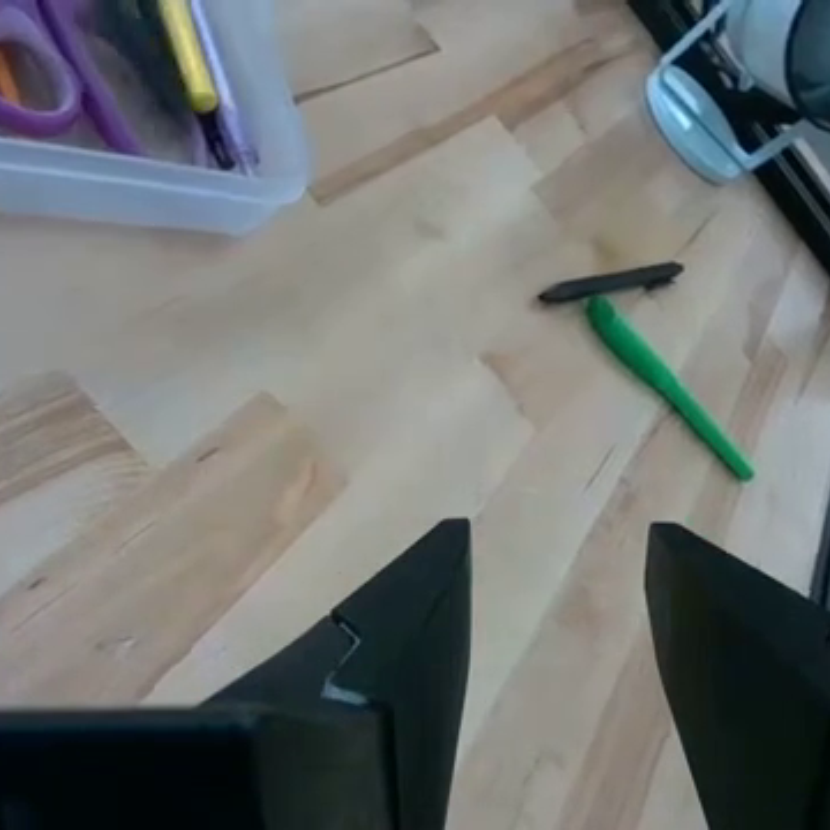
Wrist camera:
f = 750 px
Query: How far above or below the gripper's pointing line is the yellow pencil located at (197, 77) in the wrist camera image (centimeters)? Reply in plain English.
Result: You need 8.1 cm up.
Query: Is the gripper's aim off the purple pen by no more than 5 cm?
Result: No.
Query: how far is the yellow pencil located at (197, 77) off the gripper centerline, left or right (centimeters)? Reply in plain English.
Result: About 11.7 cm left, I think.
